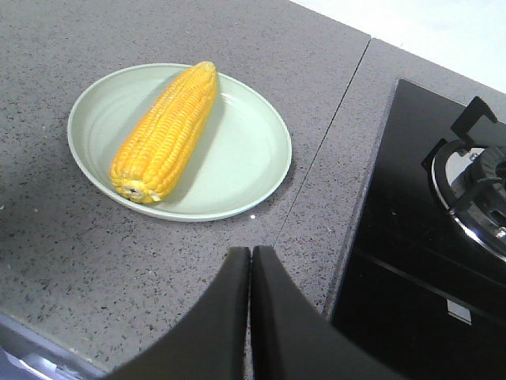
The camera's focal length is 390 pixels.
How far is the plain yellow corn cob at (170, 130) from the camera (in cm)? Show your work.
True span ≈ 4.8 cm
Endpoints: (145, 115), (194, 146)
Apparent span = √((194 - 145)² + (146 - 115)²) = 58 px
Depth = focal length × true span / apparent span = 390 × 4.8 / 58 = 32.3 cm
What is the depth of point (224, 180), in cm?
33.6
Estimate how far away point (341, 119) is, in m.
0.450
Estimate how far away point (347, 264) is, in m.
0.317
